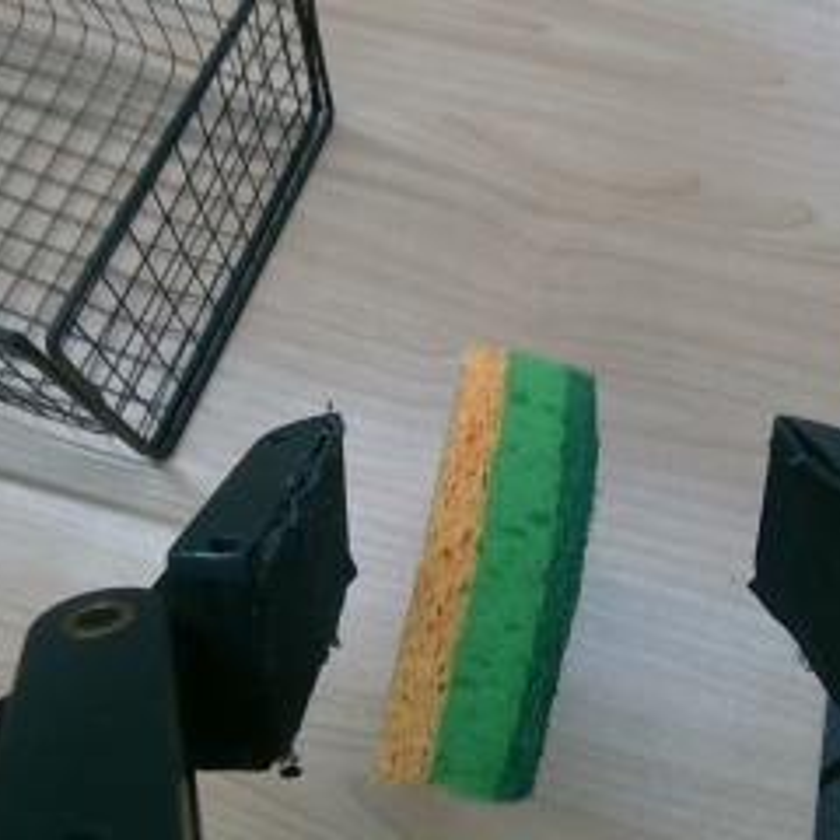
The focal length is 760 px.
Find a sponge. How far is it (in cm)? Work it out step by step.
Location: (491, 603)
Opposite edges: (451, 786), (546, 362)
Apparent span = sqrt((546 - 451)**2 + (786 - 362)**2) = 435 px
Physical span ~ 7.3 cm
Depth = focal length * physical span / apparent span = 760 * 7.3 / 435 = 12.8 cm
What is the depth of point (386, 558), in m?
0.221
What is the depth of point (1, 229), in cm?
25.7
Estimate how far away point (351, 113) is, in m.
0.284
